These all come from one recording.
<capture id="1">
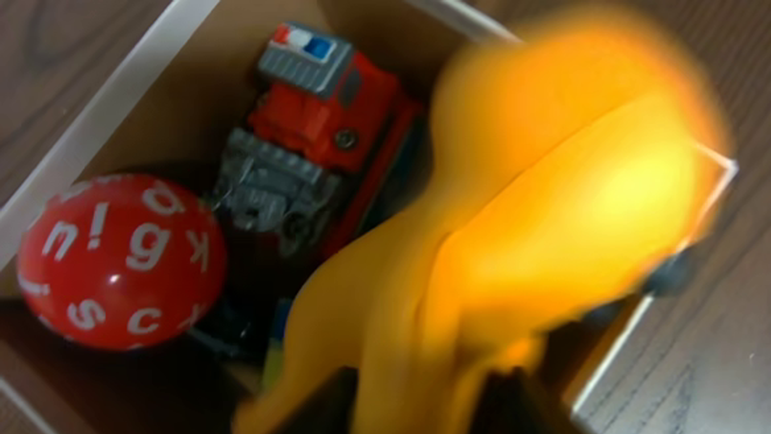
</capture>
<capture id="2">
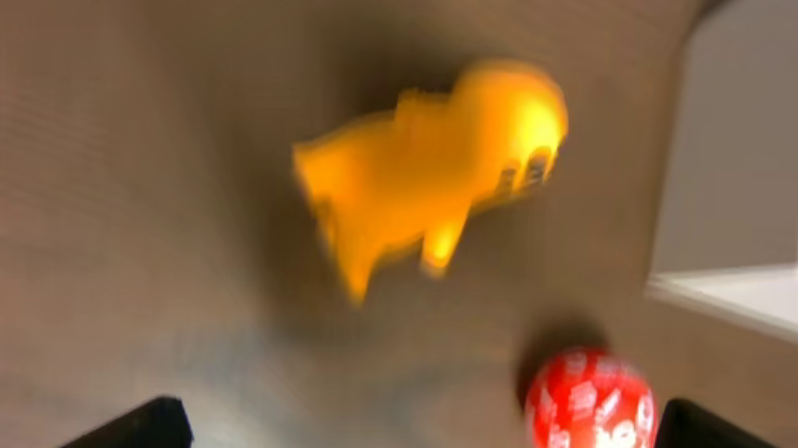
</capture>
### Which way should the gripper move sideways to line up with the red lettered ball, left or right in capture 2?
right

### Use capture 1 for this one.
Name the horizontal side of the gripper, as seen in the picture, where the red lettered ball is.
left

